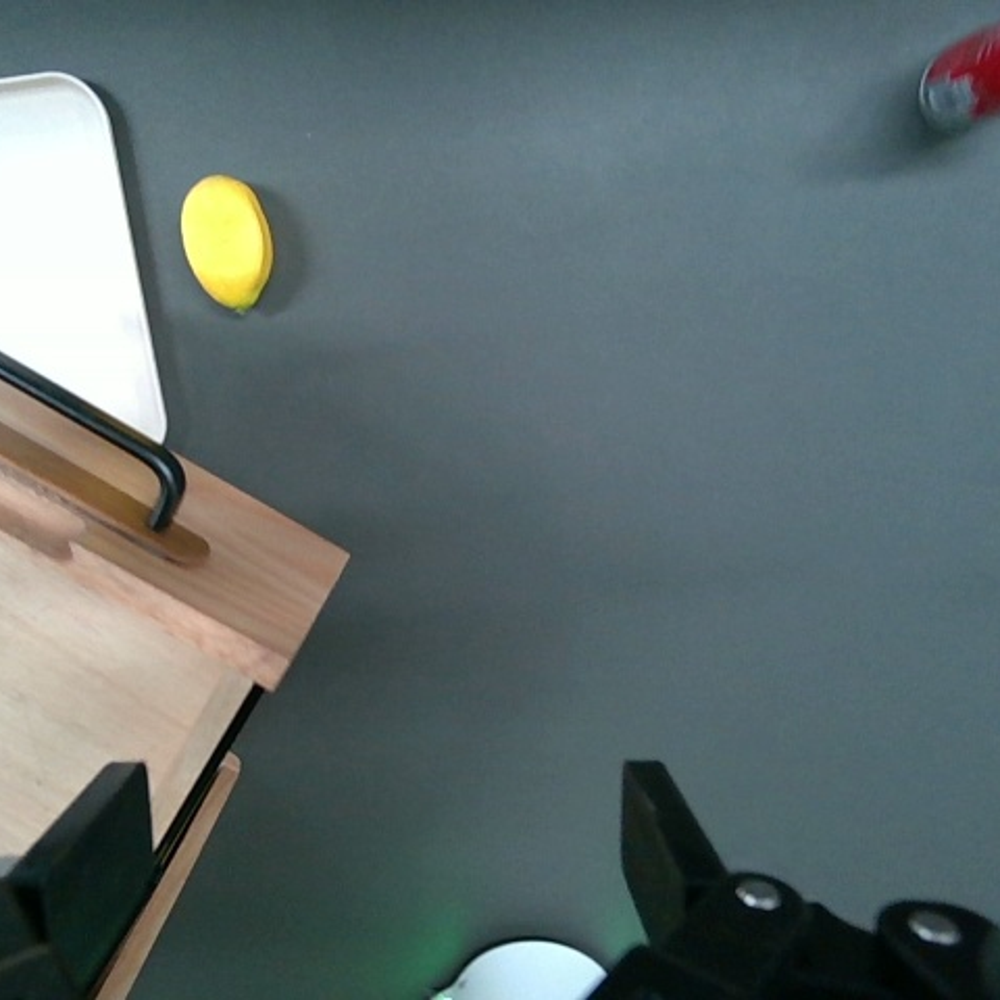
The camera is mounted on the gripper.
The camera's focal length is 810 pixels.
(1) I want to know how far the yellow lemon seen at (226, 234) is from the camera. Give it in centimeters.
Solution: The yellow lemon seen at (226, 234) sits about 51.7 centimeters away.
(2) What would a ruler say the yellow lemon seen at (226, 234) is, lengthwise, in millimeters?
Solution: Best guess, 85 millimeters.
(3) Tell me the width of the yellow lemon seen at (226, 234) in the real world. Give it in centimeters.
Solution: Approximately 5.5 centimeters.
